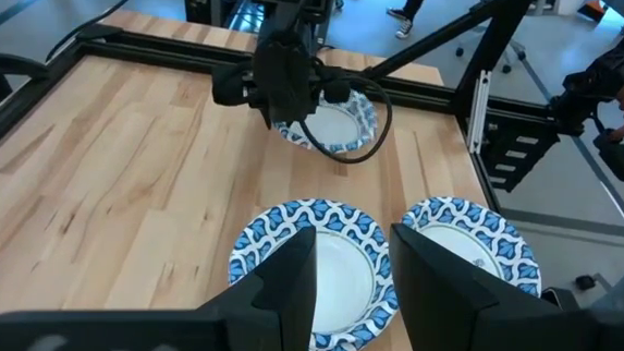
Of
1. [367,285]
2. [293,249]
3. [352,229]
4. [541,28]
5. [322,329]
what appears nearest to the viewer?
[293,249]

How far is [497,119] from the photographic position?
717mm

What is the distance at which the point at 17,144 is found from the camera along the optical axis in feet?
1.61

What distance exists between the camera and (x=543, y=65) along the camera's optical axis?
296.6cm

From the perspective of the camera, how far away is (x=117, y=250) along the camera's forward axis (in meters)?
0.41

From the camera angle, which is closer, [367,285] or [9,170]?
[367,285]

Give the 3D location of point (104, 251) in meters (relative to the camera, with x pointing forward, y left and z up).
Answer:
(0.407, 0.240, -0.087)

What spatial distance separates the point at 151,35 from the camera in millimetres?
706

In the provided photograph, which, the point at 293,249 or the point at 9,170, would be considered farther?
the point at 9,170

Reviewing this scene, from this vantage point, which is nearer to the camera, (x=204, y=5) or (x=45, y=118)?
(x=45, y=118)

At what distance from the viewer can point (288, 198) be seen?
19.81 inches

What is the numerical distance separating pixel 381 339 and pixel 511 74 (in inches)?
116.67

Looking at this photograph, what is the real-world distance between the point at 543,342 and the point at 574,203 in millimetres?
2289

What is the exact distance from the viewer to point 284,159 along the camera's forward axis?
0.56 m

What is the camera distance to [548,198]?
185.0cm

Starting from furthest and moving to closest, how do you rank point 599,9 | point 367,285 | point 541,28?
1. point 599,9
2. point 541,28
3. point 367,285

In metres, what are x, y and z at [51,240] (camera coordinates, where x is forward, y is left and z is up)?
(0.407, 0.299, -0.075)

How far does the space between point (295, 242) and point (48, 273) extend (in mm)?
412

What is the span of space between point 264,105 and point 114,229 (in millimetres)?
242

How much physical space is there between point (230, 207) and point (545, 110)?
69.5 cm

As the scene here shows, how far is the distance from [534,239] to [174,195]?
5.647ft

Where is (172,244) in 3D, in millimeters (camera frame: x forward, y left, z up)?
(427, 168, -84)

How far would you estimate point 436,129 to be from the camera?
26.71 inches
